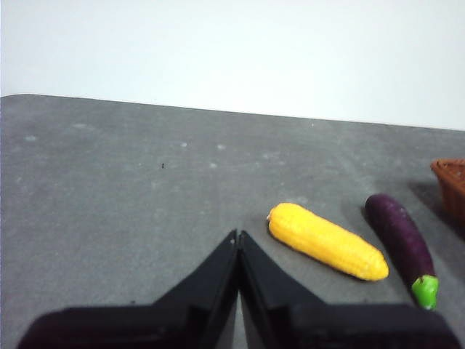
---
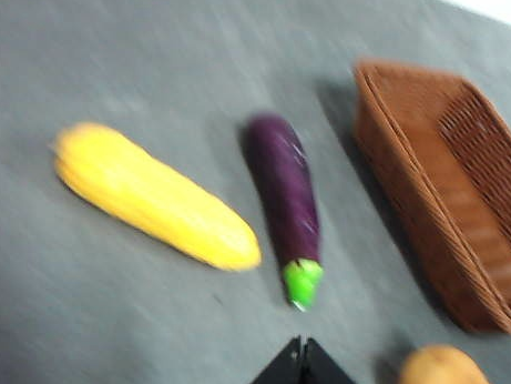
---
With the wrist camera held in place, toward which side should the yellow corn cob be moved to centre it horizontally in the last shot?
right

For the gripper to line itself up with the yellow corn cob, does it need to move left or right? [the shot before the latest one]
right

